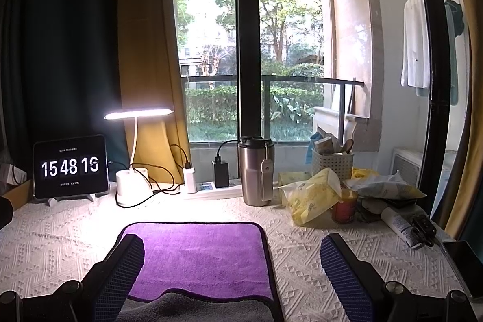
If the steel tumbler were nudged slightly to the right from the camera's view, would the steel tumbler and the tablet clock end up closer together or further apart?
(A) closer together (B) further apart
B
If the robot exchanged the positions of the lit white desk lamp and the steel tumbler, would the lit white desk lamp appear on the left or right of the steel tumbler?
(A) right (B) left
A
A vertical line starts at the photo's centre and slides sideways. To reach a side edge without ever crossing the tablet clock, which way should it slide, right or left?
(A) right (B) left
A
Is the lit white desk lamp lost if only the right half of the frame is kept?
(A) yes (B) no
A
